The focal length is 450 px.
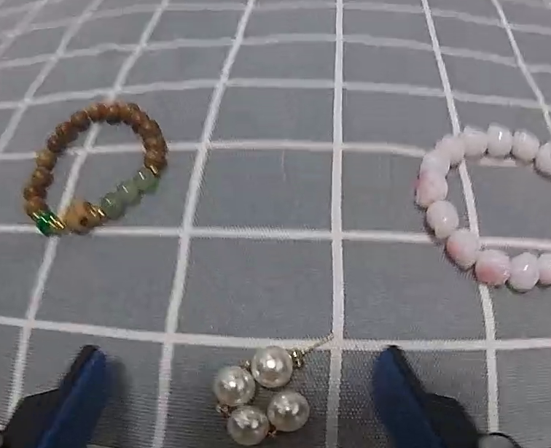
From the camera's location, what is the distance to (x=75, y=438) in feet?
0.269

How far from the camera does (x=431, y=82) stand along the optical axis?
0.186 metres

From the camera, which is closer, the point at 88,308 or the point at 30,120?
the point at 88,308

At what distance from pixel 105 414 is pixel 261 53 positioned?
6.44 inches

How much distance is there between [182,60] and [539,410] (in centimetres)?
20.1

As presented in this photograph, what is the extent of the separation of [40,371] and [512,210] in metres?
0.171

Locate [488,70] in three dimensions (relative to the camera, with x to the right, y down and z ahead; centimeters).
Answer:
(10.5, -7.5, 19.3)

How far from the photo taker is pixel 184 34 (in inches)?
8.29

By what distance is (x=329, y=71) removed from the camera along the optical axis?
190mm

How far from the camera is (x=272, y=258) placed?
0.142m

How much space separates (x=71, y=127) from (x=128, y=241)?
0.062 m

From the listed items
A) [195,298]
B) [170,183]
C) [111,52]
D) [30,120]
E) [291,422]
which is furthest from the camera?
[111,52]

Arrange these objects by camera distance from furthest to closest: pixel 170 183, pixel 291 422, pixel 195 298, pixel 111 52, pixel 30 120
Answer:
pixel 111 52 > pixel 30 120 > pixel 170 183 > pixel 195 298 > pixel 291 422

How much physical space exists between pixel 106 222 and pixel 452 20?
205mm

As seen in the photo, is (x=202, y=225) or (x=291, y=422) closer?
(x=291, y=422)

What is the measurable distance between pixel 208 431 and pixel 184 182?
86 millimetres

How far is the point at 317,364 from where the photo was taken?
0.407 feet

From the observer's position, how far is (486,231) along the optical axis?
0.474 feet

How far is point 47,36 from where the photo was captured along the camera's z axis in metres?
0.222

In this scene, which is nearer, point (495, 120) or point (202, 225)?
point (202, 225)

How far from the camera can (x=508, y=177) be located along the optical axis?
15.6cm

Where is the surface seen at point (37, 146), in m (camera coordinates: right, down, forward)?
(-0.101, -0.034, 0.171)

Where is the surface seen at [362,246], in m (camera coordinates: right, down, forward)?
(0.028, 0.007, 0.143)
